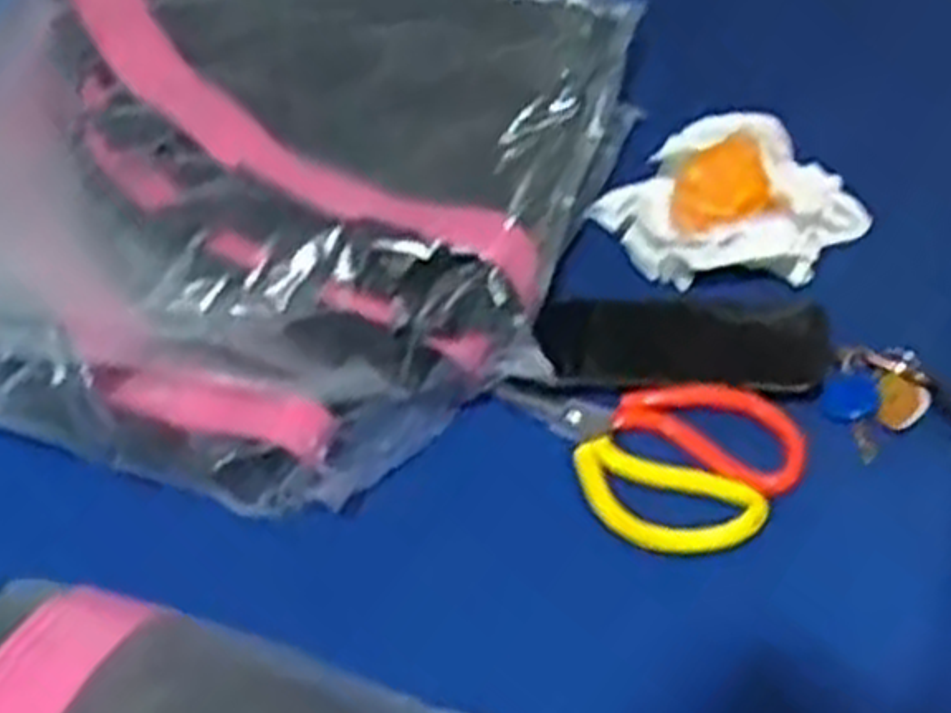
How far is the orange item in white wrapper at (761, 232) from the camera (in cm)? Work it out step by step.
Edges: (636, 270), (790, 135)
Real size ≈ 12.5 cm
Size in pixels = √((790 − 636)² + (270 − 135)²) = 205 px
Focal length ≈ 1260 px
Depth = focal length × real size / size in pixels = 1260 × 12.5 / 205 = 76.8 cm
